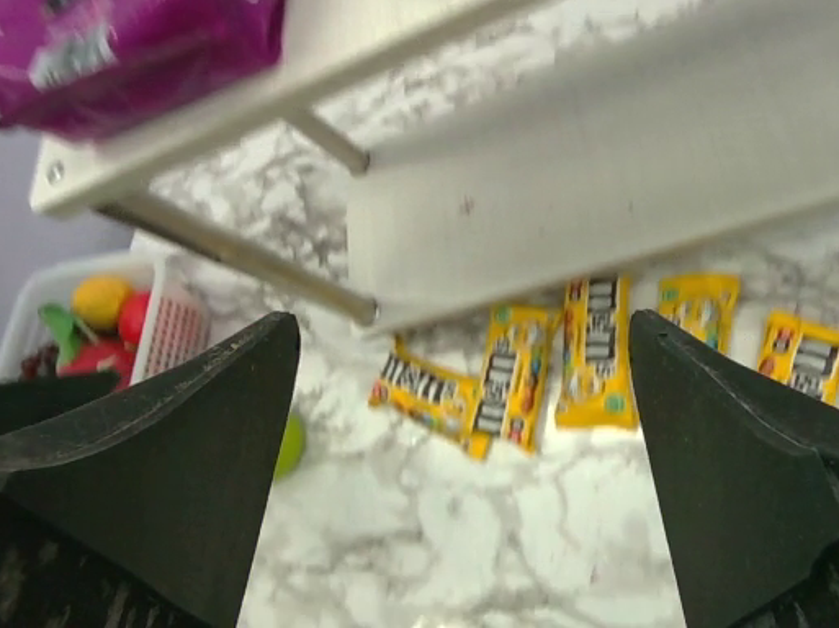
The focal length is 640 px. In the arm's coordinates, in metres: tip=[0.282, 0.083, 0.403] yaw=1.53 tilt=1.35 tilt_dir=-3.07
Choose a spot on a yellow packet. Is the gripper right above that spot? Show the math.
Yellow packet: pixel (803, 357)
Spot straight below the gripper: (717, 472)
Gap right in the image ~ 0.074 m
Gap up in the image ~ 0.068 m
Image right, in the arm's axes = (cos(yaw), sin(yaw)) = (cos(1.53), sin(1.53)) = (0.041, 0.999)
Image up, in the arm's axes = (-sin(yaw), cos(yaw)) = (-0.999, 0.041)
Move = gap right * image right + gap up * image up = 0.074 * (0.041, 0.999) + 0.068 * (-0.999, 0.041) = (-0.065, 0.077) m
Goal = tip + move = (0.282, 0.083) + (-0.065, 0.077) = (0.217, 0.160) m
Length of the move = sqrt((-0.065)**2 + 0.077**2) = 0.101 m
Lined up (within 0.02 m)? 0.101 >= 0.02, so no
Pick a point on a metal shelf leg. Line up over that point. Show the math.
Metal shelf leg: pixel (146, 211)
Spot straight below the gripper: (717, 472)
Gap right in the image ~ -0.257 m
Gap up in the image ~ 0.134 m
Image right, in the arm's axes = (cos(yaw), sin(yaw)) = (cos(1.53), sin(1.53)) = (0.041, 0.999)
Image up, in the arm's axes = (-sin(yaw), cos(yaw)) = (-0.999, 0.041)
Move = gap right * image right + gap up * image up = -0.257 * (0.041, 0.999) + 0.134 * (-0.999, 0.041) = (-0.144, -0.251) m
Goal = tip + move = (0.282, 0.083) + (-0.144, -0.251) = (0.138, -0.168) m
Length of the move = sqrt((-0.144)**2 + (-0.251)**2) = 0.289 m
Lined up before moving (within 0.02 m)? 0.289 >= 0.02, so no
